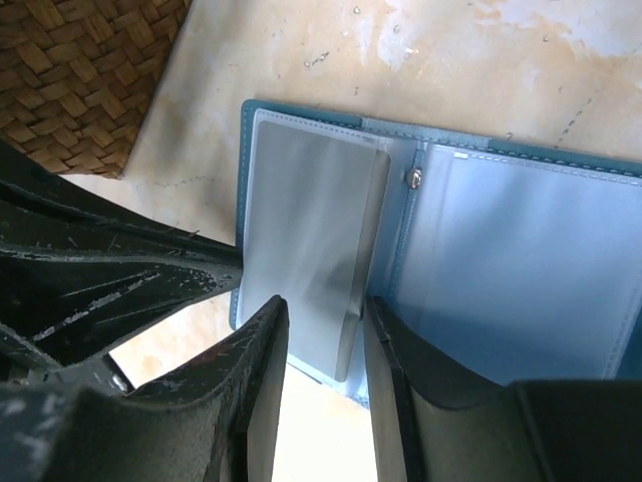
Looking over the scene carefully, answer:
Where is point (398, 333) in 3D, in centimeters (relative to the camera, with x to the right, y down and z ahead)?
(1.9, 2.3, 10.5)

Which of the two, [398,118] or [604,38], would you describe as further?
[398,118]

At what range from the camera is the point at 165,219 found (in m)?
0.233

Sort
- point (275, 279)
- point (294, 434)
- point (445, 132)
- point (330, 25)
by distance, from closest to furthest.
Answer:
point (445, 132), point (330, 25), point (275, 279), point (294, 434)

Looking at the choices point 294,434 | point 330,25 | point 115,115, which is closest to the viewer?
point 330,25

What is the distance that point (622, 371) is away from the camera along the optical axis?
10.6 centimetres

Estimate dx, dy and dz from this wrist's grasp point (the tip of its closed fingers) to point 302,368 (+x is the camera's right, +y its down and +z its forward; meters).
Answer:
(-0.009, 0.029, 0.023)

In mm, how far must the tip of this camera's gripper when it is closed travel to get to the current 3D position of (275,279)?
32

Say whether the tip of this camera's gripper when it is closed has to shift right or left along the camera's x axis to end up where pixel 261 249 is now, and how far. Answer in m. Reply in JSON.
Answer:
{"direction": "left", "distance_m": 0.026}

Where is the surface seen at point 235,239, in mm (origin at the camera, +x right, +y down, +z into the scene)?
(-39, -1, 200)

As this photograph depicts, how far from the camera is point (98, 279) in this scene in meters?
0.163

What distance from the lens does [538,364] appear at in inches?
4.59

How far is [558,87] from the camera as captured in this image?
4.32 inches

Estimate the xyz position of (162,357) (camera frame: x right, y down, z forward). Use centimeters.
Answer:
(-9.3, 6.9, 25.8)

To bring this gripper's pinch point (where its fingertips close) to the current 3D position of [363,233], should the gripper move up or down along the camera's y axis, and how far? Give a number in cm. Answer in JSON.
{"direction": "up", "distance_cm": 2.4}

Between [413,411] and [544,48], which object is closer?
[413,411]

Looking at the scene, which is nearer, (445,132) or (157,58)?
(445,132)

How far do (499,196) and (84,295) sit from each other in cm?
14.8

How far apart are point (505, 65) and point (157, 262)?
133mm

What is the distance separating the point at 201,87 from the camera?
0.199 metres

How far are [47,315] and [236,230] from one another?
0.077 m

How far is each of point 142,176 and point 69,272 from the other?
0.096 meters

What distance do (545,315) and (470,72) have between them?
71 millimetres

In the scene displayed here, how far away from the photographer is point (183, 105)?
209 millimetres

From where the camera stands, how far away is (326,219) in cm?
15.1

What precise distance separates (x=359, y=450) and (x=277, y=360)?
80mm

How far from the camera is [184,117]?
0.210 metres
